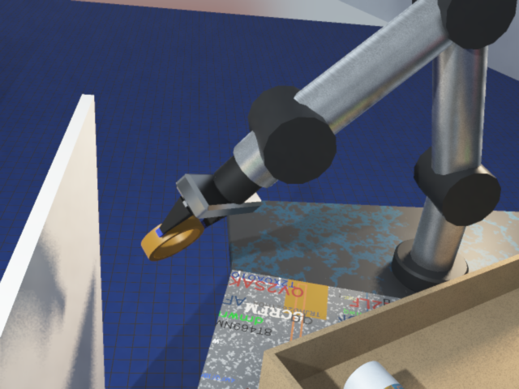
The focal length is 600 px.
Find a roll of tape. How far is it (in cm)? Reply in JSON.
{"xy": [175, 242], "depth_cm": 91.7}
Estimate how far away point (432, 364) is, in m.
0.84
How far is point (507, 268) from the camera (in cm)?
95.0
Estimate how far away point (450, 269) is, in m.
0.98
